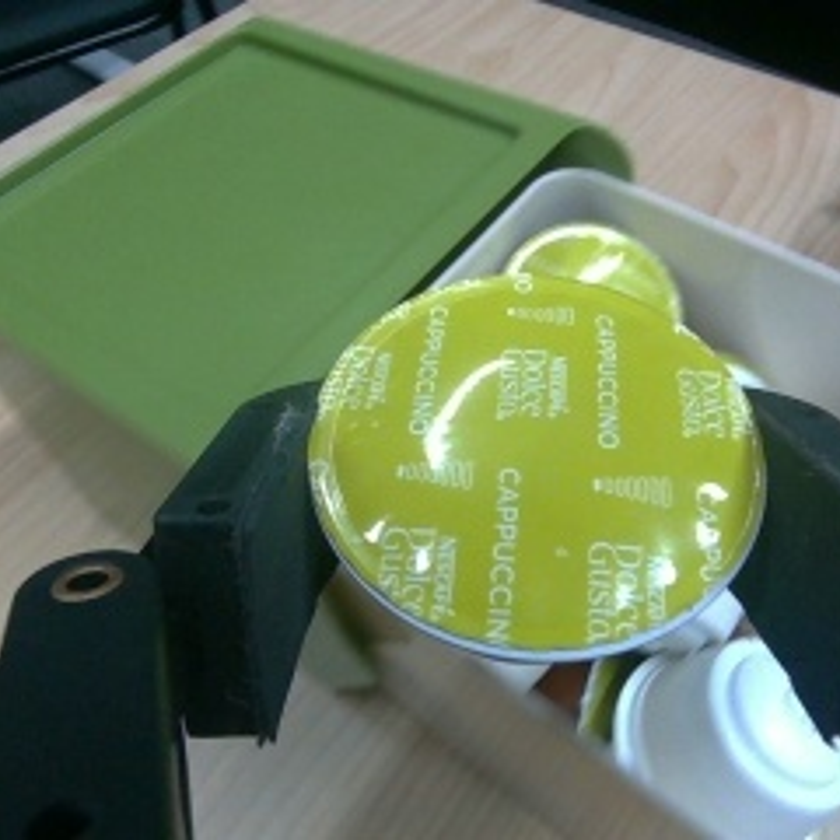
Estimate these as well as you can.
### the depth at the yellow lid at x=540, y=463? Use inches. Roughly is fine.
4 inches

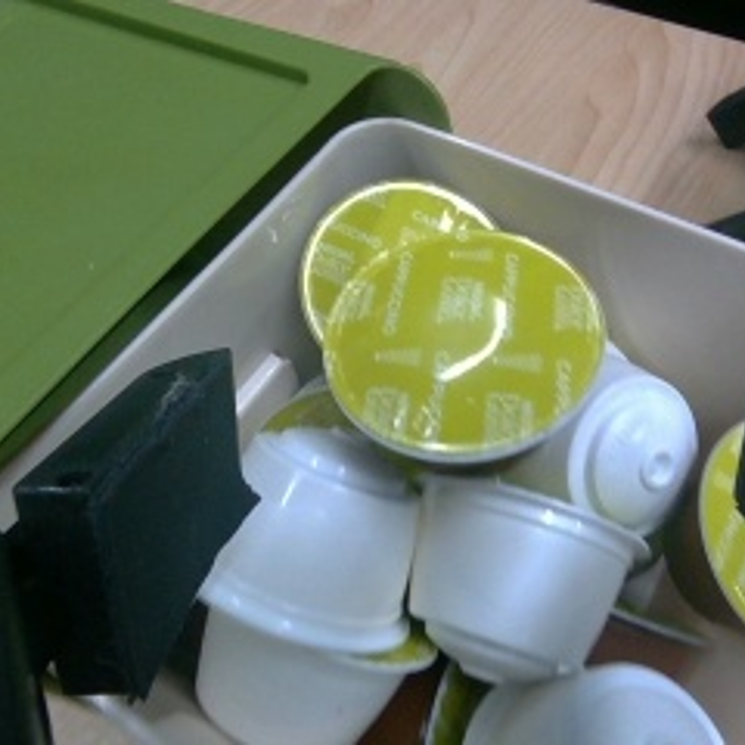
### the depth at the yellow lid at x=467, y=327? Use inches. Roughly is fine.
5 inches

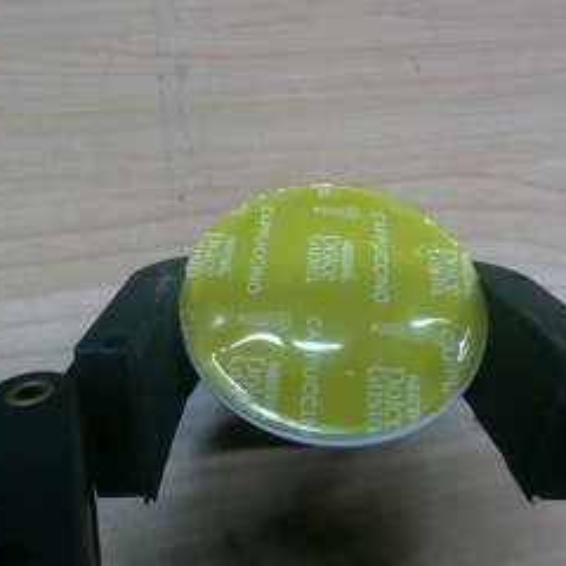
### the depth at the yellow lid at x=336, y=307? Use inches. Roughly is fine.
3 inches

